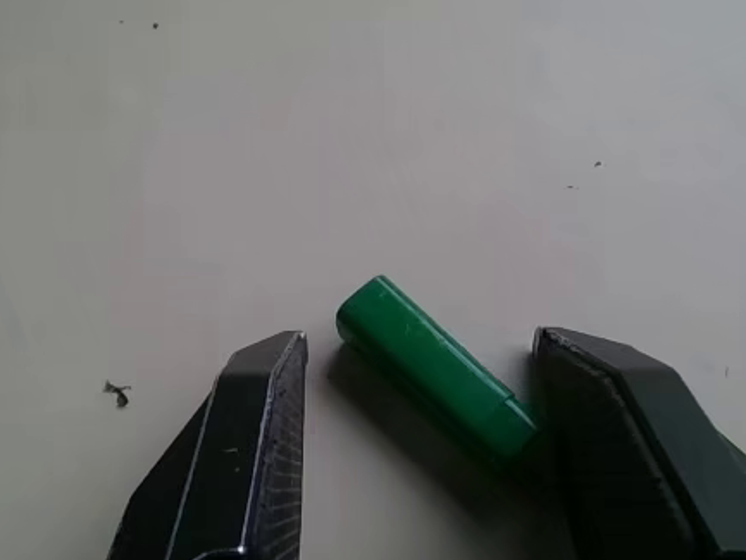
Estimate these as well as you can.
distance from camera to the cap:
96 millimeters
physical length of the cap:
32 millimeters
